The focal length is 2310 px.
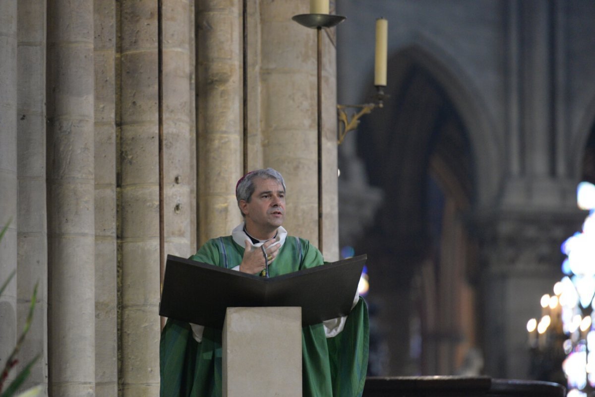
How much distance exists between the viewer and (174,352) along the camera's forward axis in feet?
24.4

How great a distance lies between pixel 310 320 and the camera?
23.7 feet

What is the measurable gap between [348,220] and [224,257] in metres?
22.6

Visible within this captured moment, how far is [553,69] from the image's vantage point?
3112cm

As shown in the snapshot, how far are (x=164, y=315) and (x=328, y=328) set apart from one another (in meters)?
0.76

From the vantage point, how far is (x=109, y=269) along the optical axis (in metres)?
10.6

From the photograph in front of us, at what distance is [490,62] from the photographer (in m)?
31.6

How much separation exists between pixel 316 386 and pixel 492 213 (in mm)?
24197

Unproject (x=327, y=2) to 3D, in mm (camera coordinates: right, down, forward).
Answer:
(138, -916, 10797)

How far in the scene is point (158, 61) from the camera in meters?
10.6

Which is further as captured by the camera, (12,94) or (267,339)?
(12,94)

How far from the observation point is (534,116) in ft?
102

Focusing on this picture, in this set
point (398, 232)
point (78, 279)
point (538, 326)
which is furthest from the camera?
point (398, 232)

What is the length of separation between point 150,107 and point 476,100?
69.0 ft

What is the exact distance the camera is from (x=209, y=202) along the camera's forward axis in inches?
469

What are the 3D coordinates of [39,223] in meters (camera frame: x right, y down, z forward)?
(-1.06, 0.10, 9.55)

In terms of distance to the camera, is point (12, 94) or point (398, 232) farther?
point (398, 232)

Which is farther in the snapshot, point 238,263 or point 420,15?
point 420,15

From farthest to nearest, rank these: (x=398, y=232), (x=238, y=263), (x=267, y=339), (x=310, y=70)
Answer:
(x=398, y=232) → (x=310, y=70) → (x=238, y=263) → (x=267, y=339)

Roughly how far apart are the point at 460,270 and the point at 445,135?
31.6ft

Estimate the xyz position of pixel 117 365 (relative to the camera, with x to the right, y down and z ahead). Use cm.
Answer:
(-83, 77, 1065)

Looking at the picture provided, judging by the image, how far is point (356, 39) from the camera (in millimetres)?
30484

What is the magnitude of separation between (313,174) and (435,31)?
1909 cm
